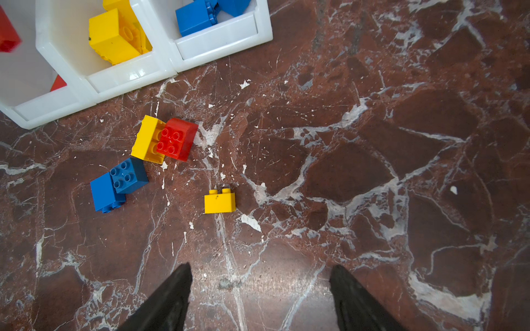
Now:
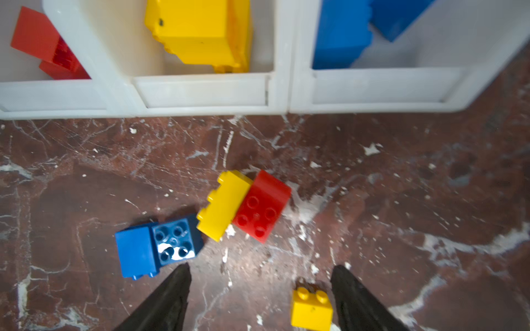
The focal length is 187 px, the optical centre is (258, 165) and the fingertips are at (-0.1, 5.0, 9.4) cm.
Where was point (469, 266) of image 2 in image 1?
[330, 141]
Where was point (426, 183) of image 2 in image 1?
[284, 93]
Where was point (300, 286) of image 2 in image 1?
[212, 189]
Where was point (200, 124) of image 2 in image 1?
[139, 103]
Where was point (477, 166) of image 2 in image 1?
[315, 72]
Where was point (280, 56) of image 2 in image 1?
[151, 37]
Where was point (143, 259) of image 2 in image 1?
[106, 193]
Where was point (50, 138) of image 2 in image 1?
[56, 140]
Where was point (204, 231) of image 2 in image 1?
[134, 156]
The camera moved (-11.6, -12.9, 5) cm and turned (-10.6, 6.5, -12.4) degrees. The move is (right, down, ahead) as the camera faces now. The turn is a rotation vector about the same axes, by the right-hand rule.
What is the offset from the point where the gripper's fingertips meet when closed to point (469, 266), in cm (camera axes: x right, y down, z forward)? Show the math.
Same point in image 1: (330, 141)
Lens distortion: small
With the camera's turn undone = (330, 141) rotated by (10.6, -6.5, 12.4) degrees = (316, 120)
Parallax in x = 316 − 469 = -153 px
Pixels from centre = 316 − 258 = 58 px
Depth = (focal length × move right − pixels from centre × move ahead) / parallax = (187 × (-11.6) − 58 × 5) / (-153) = (-2169.2 − 290) / (-153) = -2459.2 / (-153) = 16.1 cm
Right of the camera ≈ 18.2 cm
Down from the camera ≈ 8.2 cm
From the fingertips = (right, down, depth) − fingertips = (18.2, 8.2, 16.1) − (-0.1, 5.0, 9.4) = (18.3, 3.2, 6.7) cm
Between the fingers? no
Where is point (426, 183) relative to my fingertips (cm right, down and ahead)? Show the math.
Same point in image 1: (284, 93)
Lens distortion: small
With the camera's turn undone = (284, 93) rotated by (10.6, -6.5, 12.4) degrees = (284, 57)
Parallax in x = 284 − 426 = -142 px
Pixels from centre = 284 − 258 = 26 px
Depth = (focal length × move right − pixels from centre × move ahead) / parallax = (187 × (-11.6) − 26 × 5) / (-142) = (-2169.2 − 130) / (-142) = -2299.2 / (-142) = 16.2 cm
Right of the camera ≈ 14.6 cm
Down from the camera ≈ 1.4 cm
From the fingertips = (right, down, depth) − fingertips = (14.6, 1.4, 16.2) − (-0.1, 5.0, 9.4) = (14.7, -3.6, 6.8) cm
Between the fingers? no
